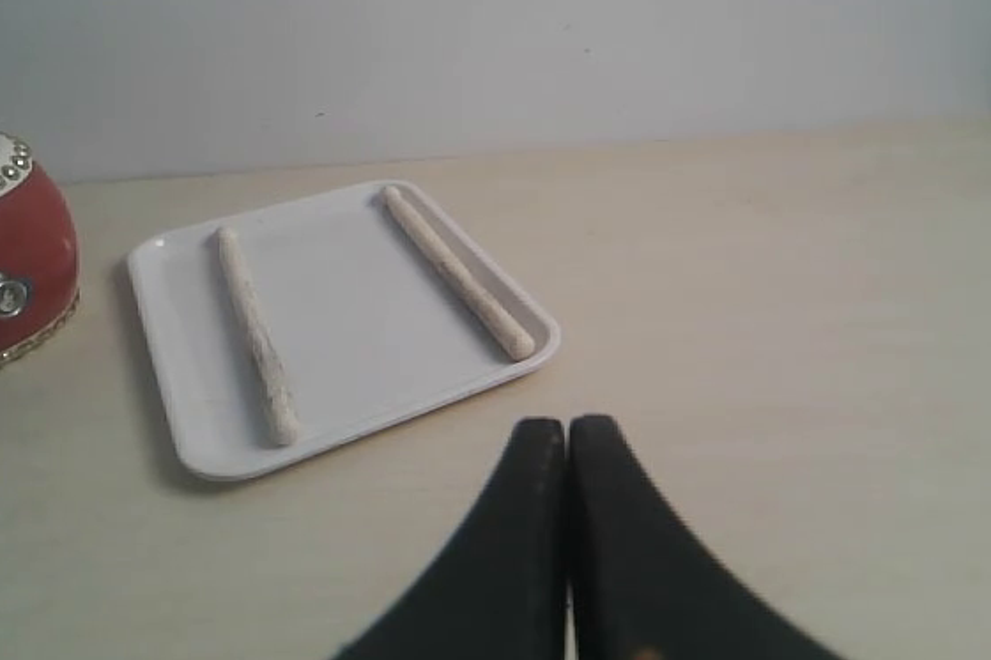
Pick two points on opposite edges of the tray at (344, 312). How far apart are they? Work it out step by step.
Physical size ≈ 19.9 cm
Opposite edges: (153, 371), (501, 271)
Size in the image = √((501 - 153)² + (371 - 271)²) = 362 px
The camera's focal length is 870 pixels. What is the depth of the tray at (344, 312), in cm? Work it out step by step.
Distance from the camera = focal length · physical size / size in the image = 870 · 19.9 / 362 = 47.8 cm
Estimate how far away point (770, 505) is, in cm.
37.9
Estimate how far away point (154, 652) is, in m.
0.323
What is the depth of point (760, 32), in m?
0.683
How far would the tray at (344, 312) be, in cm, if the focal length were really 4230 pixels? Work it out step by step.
Distance from the camera = focal length · physical size / size in the image = 4230 · 19.9 / 362 = 232.5 cm
